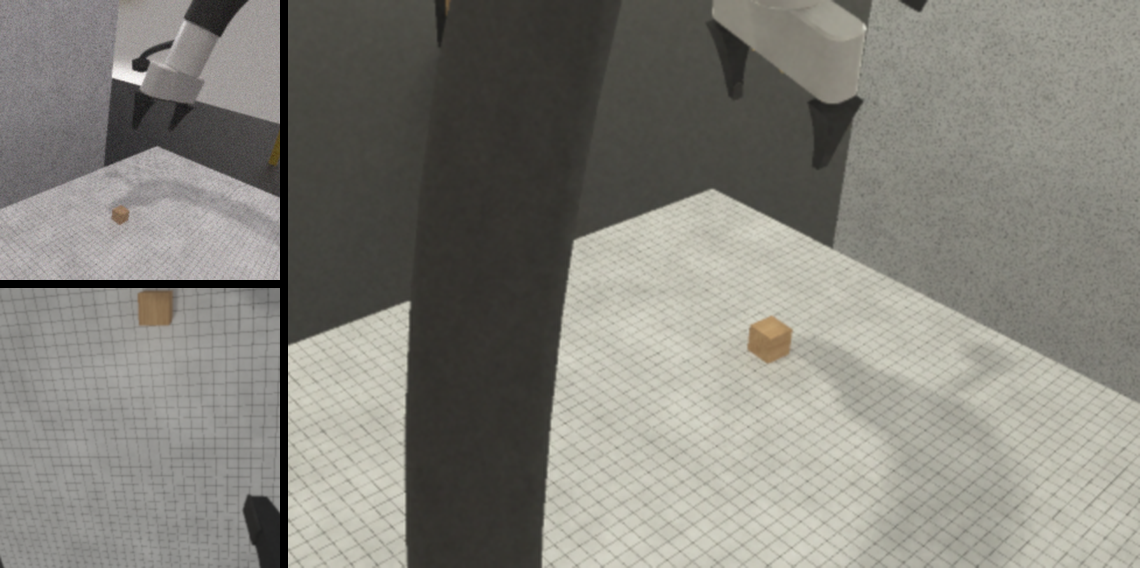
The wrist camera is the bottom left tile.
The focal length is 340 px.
Prompt: So which is further, the block at (155,307) or pixel (46,343)?
A) pixel (46,343)
B) the block at (155,307)
Response: A

Prompt: Based on this photo, what's the distance between the block at (155,307) and pixel (193,486)?
A) 0.747 metres
B) 0.331 metres
C) 0.497 metres
D) 0.220 metres
Response: D

Prompt: Of pixel (53,564) and pixel (193,486), which lies nearer to the camera?
A) pixel (193,486)
B) pixel (53,564)
Response: A

Prompt: how far is it pixel (56,452) to pixel (46,343)
A) 0.045 metres
B) 0.140 metres
C) 0.079 metres
Response: B

